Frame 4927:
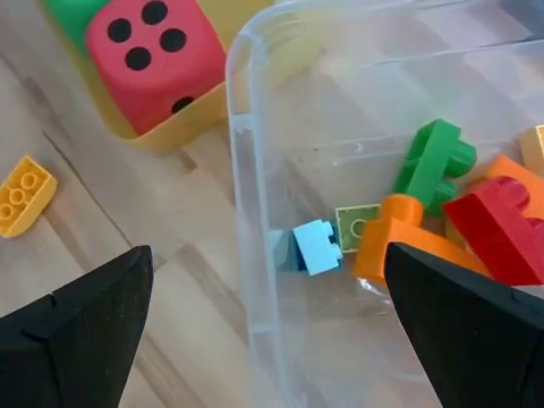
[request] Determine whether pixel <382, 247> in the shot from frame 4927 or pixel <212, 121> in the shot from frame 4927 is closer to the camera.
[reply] pixel <382, 247> in the shot from frame 4927
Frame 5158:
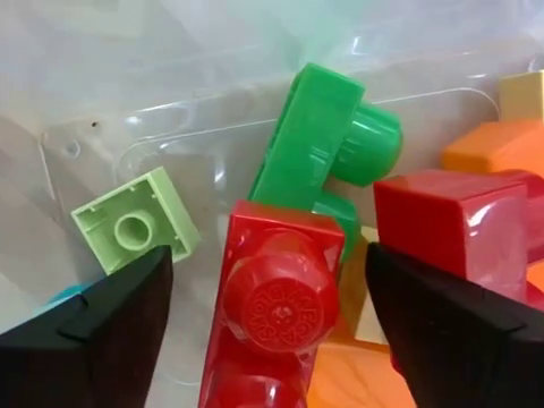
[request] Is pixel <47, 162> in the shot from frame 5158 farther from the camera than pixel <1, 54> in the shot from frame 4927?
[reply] No
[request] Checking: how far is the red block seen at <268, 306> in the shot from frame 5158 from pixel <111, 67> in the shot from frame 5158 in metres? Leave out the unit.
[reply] 0.113
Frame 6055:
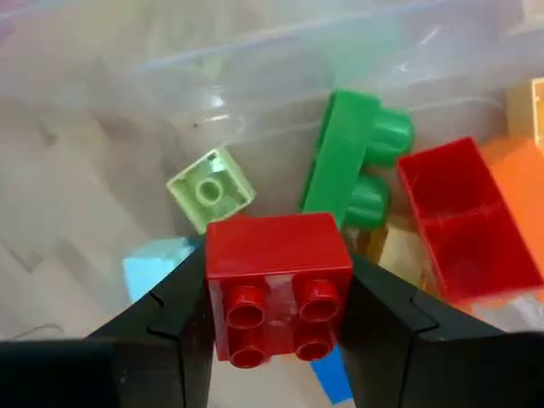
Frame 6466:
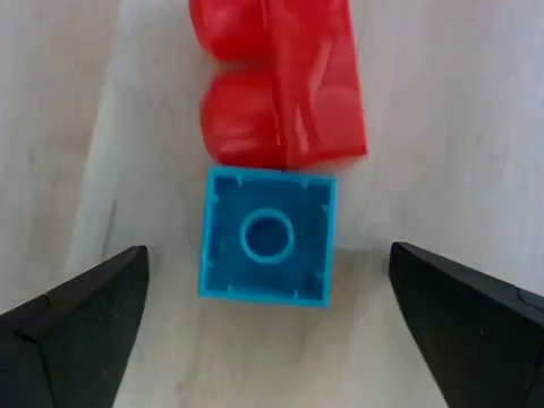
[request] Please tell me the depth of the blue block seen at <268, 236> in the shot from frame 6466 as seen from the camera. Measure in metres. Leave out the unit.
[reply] 0.095
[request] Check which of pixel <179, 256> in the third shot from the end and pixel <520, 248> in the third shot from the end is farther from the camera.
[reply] pixel <179, 256> in the third shot from the end
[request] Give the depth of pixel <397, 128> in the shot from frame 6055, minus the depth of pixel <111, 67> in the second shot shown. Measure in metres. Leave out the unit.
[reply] 0.029
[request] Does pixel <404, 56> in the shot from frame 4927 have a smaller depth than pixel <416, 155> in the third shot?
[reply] No
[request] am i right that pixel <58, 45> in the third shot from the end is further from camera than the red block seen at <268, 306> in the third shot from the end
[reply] Yes
